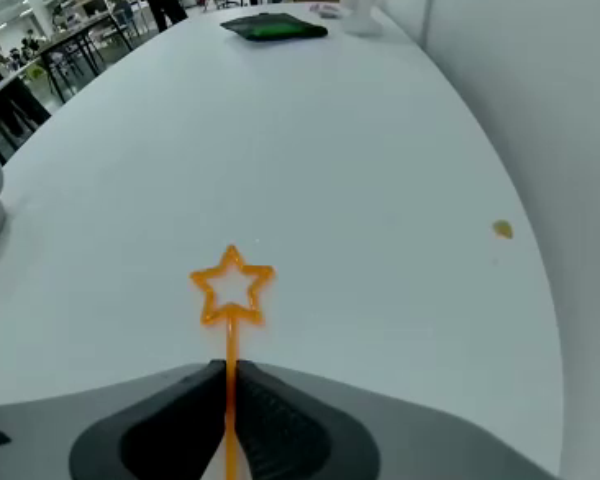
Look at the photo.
> Figure out whether the thin orange stick near 231,444 or the spot at pixel 417,184 is nearer the camera.
The thin orange stick near 231,444 is closest.
> So how far away from us is the spot at pixel 123,159 in this picture, in cm?
Somewhere near 17.9 cm.
> the camera and the spot at pixel 64,41 more than 80 cm apart? Yes or no?
Yes
> How far is the spot at pixel 213,59 from where the picture was taken, in cm?
About 30.8 cm.
> Report the depth difference of the spot at pixel 356,184 with respect to the spot at pixel 307,280. Answer in cm.
Just about 4.0 cm.
